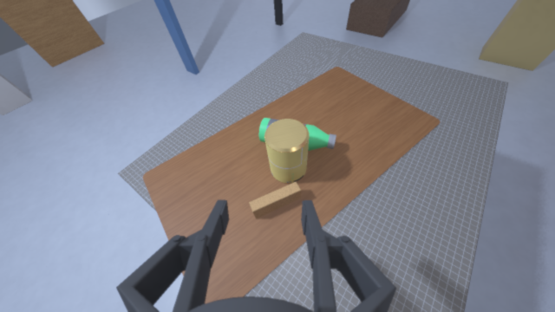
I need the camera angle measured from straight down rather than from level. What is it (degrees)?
36
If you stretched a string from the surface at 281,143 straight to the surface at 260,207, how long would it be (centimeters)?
11
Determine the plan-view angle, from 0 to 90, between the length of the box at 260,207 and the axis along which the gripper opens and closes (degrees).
24
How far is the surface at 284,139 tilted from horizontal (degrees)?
0
